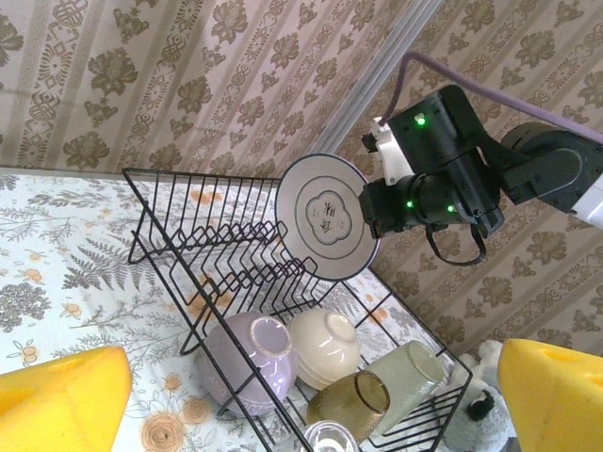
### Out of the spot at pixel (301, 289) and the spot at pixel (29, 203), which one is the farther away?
The spot at pixel (301, 289).

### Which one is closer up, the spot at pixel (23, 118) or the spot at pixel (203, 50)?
The spot at pixel (23, 118).

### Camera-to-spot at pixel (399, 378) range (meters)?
0.433 m.

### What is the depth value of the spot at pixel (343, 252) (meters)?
0.562 m.

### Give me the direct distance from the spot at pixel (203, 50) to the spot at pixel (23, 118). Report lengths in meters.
0.272 m.

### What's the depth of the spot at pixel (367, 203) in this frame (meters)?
0.428 m.

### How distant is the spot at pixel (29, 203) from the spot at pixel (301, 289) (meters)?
0.420 m.

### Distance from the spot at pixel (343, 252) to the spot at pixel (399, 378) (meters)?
0.197 m.

